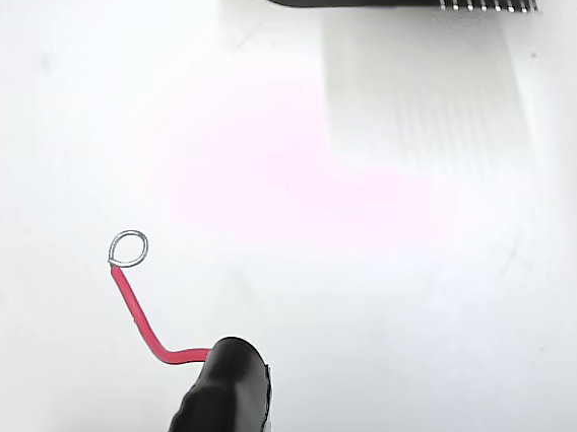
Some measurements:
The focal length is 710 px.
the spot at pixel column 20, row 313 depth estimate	0.27 m
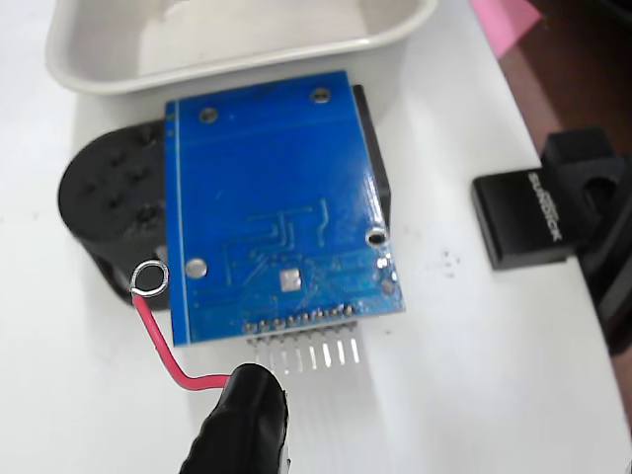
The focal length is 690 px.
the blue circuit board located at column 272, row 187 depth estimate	0.26 m
